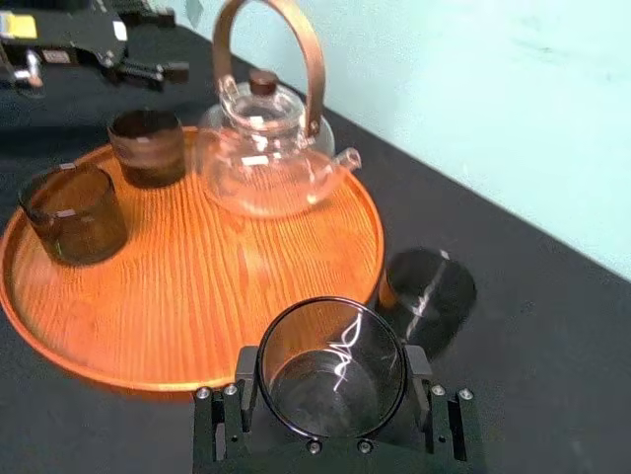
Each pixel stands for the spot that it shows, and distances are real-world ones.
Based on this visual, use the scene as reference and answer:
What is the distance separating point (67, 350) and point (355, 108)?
46.0cm

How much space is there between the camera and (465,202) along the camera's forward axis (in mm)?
448

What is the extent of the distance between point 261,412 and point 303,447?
13.7cm

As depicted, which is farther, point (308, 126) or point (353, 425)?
point (308, 126)

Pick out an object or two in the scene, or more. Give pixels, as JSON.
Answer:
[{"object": "clear dark-tinted glass", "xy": [329, 362]}]

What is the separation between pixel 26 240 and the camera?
1.109 feet

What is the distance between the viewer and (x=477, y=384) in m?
0.285

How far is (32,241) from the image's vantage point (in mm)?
338

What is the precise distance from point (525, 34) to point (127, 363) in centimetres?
44.3

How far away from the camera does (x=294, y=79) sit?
2.081ft

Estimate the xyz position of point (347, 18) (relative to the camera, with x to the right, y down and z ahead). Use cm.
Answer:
(3.9, -29.5, 50.6)

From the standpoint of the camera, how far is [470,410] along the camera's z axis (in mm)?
147

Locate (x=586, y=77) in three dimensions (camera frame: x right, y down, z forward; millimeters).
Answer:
(240, -148, 344)

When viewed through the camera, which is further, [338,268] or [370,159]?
[370,159]

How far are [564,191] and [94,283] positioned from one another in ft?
1.484

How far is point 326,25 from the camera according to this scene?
0.537 meters

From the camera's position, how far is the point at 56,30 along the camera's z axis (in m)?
0.342

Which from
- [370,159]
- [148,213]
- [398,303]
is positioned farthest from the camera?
[370,159]
